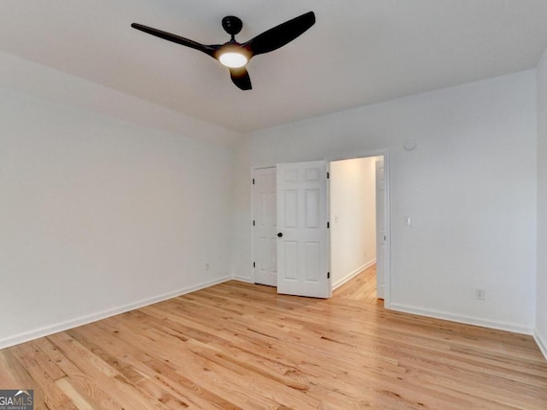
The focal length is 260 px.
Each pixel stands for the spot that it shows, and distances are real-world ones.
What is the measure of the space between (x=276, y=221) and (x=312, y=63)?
270 centimetres

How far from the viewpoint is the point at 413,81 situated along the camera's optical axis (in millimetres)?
2983

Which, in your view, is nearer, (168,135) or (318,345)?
(318,345)

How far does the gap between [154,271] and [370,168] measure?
4707mm

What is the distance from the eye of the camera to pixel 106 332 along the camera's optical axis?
2.99 m

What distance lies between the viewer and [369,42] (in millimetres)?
2257

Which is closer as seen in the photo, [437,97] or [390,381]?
[390,381]

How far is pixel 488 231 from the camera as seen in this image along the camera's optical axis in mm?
2933

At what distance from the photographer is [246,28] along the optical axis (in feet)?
6.83

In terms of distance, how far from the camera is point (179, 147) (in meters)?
4.35

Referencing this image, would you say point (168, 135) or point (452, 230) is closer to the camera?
point (452, 230)

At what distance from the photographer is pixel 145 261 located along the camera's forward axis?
153 inches

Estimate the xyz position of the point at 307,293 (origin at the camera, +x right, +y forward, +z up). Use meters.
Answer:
(0.55, 4.13, -1.40)

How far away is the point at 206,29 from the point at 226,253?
3.85 meters

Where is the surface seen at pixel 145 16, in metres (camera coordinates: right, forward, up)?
(-0.95, 1.98, 1.40)

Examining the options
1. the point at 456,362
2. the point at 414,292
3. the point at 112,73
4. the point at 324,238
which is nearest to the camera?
the point at 456,362

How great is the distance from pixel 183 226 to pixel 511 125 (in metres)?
4.54

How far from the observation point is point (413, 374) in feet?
7.01

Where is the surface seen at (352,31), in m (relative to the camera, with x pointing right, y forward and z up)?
(0.63, 2.10, 1.40)

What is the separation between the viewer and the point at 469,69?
2712 millimetres

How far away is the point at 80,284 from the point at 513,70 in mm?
5445

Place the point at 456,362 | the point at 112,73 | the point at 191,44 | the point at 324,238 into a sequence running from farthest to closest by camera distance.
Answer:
the point at 324,238 → the point at 112,73 → the point at 456,362 → the point at 191,44

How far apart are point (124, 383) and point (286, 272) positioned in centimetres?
263
